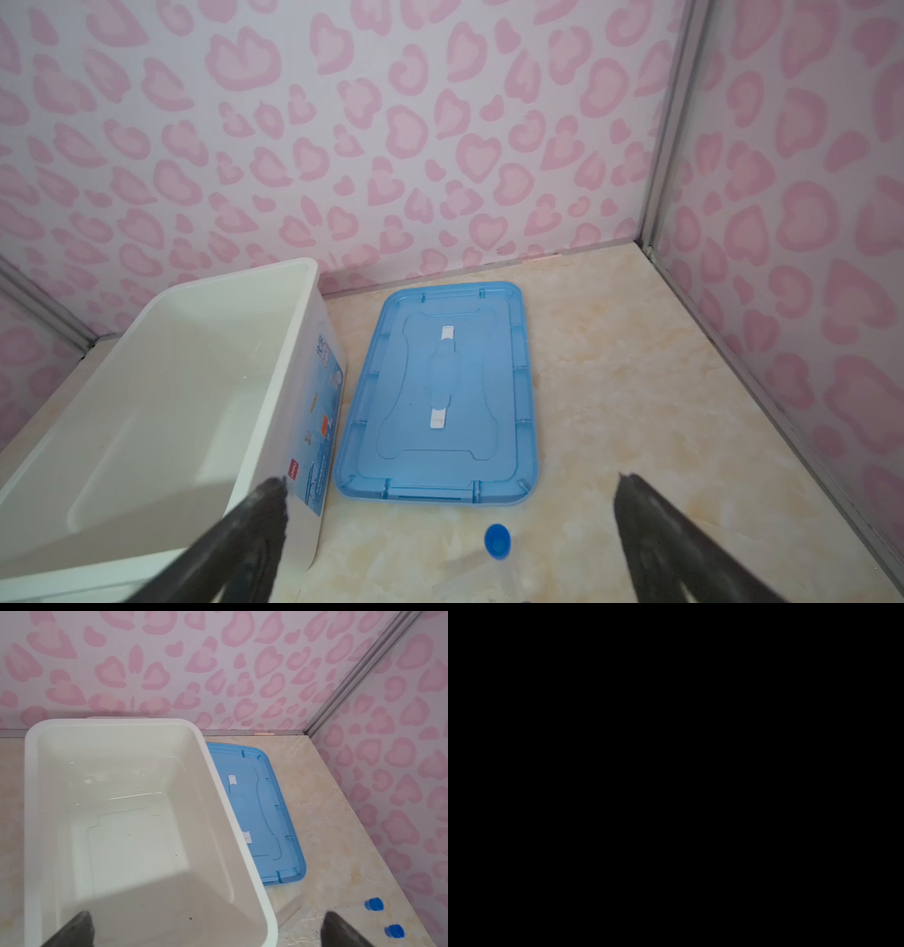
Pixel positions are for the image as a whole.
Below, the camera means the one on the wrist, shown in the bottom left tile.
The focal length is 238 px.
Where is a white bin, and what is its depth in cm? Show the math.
Location: (271, 930)
Edges: (24, 860), (252, 860)
Size in pixels = 252 − 24 = 228 px
True size ≈ 24.1 cm
Depth = focal length × true size / size in pixels = 238 × 24.1 / 228 = 25.2 cm
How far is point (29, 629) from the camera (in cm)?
37.3
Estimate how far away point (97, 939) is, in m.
0.346
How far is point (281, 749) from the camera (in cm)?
71.0
